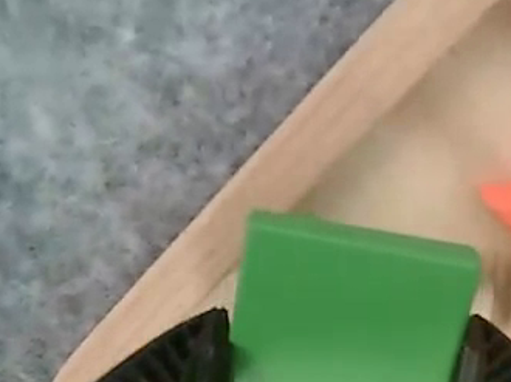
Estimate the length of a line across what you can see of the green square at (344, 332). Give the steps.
Real size ~ 3.6 cm
Opposite edges: (234, 314), (458, 352)
Size in the image = sqrt((458 - 234)**2 + (352 - 314)**2) = 227 px
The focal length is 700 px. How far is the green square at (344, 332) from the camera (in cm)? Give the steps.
Depth = focal length * real size / size in the image = 700 * 3.6 / 227 = 11.1 cm
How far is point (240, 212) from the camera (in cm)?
12.5
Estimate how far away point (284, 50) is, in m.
0.119
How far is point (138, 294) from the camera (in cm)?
13.2
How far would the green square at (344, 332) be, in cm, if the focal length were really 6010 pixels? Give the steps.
Depth = focal length * real size / size in the image = 6010 * 3.6 / 227 = 95.3 cm
